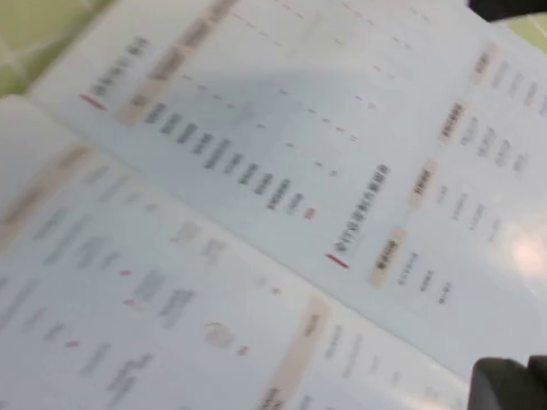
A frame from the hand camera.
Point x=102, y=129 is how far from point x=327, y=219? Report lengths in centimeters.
11.8
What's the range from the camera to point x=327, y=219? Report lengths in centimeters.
34.0
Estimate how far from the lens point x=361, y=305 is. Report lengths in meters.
0.325
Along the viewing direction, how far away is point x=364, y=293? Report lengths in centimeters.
32.8
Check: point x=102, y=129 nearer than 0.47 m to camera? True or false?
true
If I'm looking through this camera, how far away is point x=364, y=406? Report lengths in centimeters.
30.5
